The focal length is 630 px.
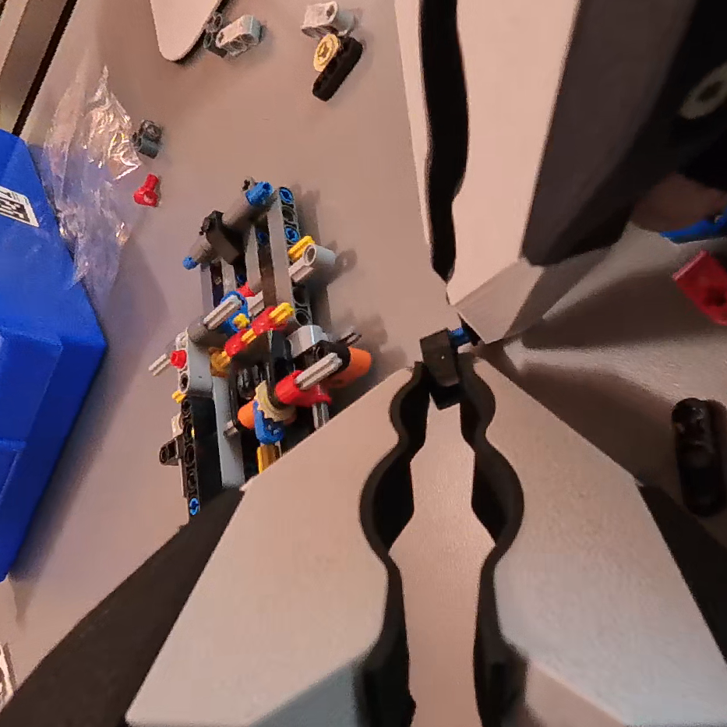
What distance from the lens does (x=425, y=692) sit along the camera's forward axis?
0.510ft

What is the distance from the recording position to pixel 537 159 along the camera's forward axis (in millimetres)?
75

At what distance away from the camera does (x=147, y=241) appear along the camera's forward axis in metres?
0.334

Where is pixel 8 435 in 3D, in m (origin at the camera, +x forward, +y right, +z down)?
(0.331, -0.172, 0.039)

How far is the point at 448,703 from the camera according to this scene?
5.87 inches

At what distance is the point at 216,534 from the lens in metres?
0.088

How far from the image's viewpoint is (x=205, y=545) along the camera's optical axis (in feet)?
0.281

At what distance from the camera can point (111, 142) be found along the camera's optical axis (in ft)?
1.174

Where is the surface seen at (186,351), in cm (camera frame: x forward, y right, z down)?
(20.8, -5.4, -0.2)

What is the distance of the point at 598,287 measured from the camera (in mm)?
141

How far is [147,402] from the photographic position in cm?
30.6

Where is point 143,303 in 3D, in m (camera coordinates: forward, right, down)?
(0.325, -0.104, -0.026)
